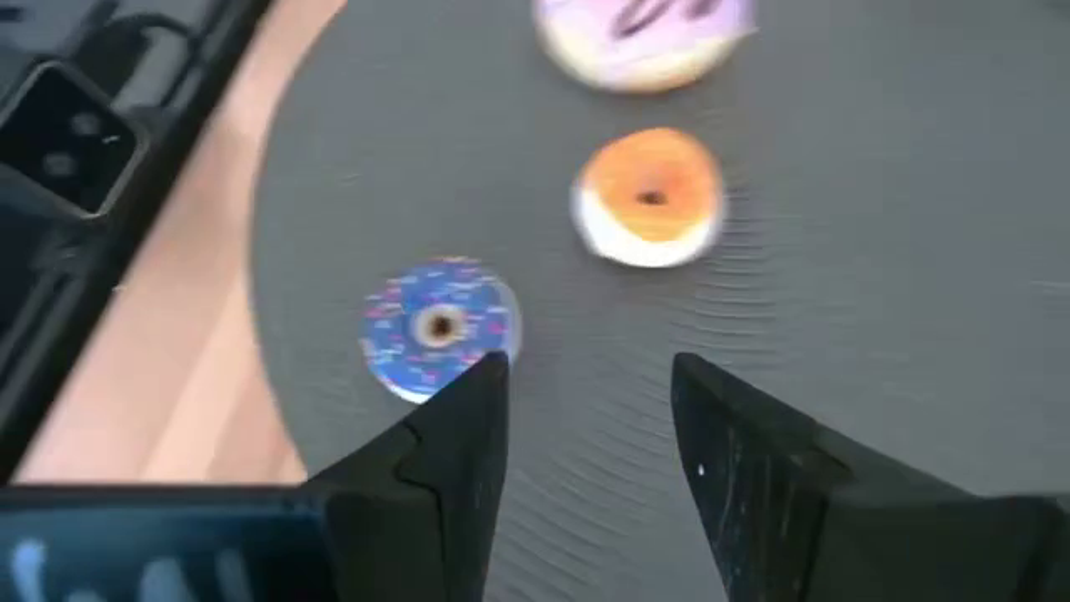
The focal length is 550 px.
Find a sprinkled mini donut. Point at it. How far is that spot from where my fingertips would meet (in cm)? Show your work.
Where the fingertips would meet: pixel (587, 394), depth ~ 10.9 cm
Sprinkled mini donut: pixel (443, 311), depth ~ 17.3 cm
Ahead = object depth - fingertip depth = 17.3 - 10.9 = 6.4 cm
Right of the fingertips ~ -3.9 cm
Down from the fingertips ~ -1.5 cm
Total distance = sqrt(ahead**2 + right**2 + down**2) = sqrt(6.4**2 + (-3.9)**2 + (-1.5)**2) = 7.6 cm
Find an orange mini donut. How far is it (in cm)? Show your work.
Pixel: (647, 201)
Opposite edges: (636, 133), (659, 267)
Size in pixels = sqrt((659 - 636)**2 + (267 - 133)**2) = 136 px
Actual size ~ 4.5 cm
Distance = focal length * actual size / size in pixels = 550 * 4.5 / 136 = 18.2 cm
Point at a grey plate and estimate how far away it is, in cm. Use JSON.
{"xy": [875, 298], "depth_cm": 18.4}
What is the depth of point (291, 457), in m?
0.179
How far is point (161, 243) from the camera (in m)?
0.215
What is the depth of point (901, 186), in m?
0.199
